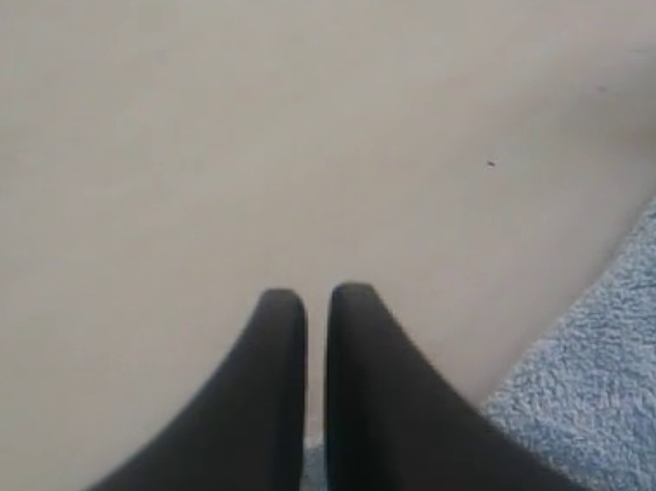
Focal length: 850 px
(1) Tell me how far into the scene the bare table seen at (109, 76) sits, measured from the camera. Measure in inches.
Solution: 16.3 in
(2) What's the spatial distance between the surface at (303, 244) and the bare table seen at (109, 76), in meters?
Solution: 0.141 m
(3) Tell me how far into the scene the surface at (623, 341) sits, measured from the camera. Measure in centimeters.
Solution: 31.1 cm
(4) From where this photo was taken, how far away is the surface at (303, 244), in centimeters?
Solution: 35.5 cm
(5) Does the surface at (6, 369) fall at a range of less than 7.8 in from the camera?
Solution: no
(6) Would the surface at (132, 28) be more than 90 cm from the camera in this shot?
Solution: no
